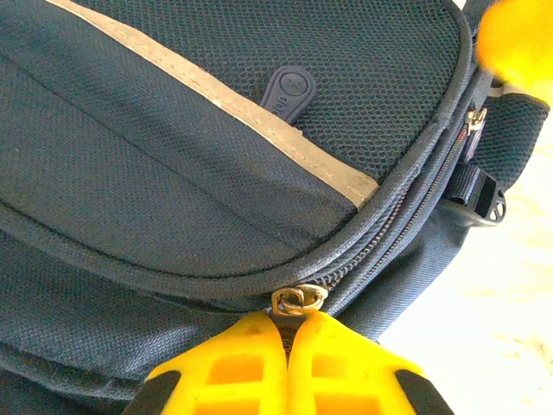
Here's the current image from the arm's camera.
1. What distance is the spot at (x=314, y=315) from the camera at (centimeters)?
Around 9 cm.
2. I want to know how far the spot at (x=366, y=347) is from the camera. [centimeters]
Somewhere near 7 cm.
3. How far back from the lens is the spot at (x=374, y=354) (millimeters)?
The depth is 67 mm.
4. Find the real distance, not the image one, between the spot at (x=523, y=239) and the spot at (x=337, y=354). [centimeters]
Best guess: 29 cm.
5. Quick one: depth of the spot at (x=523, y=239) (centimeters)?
About 28 cm from the camera.
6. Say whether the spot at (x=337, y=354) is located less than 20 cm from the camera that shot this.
Yes
